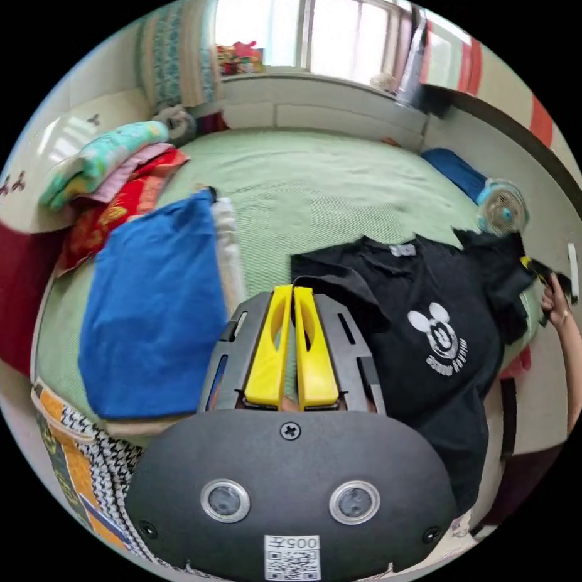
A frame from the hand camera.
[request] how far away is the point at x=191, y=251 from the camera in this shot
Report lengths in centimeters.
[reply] Approx. 21.4 centimeters.
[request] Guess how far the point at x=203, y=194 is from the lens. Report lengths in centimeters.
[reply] Approx. 23.2 centimeters.
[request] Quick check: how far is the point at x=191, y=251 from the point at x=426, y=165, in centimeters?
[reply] Approx. 146.7 centimeters.
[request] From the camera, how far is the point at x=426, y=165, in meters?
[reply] Approx. 0.803 meters.
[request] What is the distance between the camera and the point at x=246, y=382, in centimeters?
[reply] Approx. 6.5 centimeters.
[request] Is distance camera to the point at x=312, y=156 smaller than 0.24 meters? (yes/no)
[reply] No.
